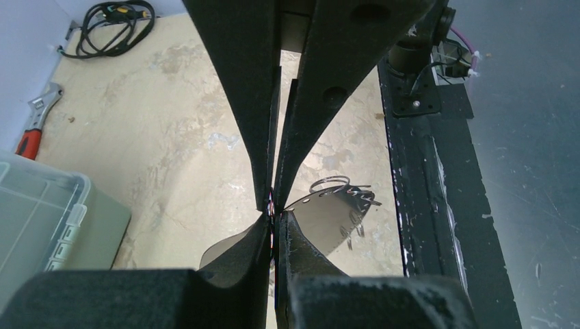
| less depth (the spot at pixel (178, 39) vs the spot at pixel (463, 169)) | The spot at pixel (463, 169) |
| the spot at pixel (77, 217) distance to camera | 345 mm |
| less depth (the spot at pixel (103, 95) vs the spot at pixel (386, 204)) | The spot at pixel (386, 204) |
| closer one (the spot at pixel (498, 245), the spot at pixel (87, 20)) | The spot at pixel (498, 245) |
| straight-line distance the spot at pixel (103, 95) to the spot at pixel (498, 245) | 726 mm |
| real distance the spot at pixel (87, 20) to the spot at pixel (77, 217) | 589 mm |
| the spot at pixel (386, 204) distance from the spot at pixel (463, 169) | 114 mm |
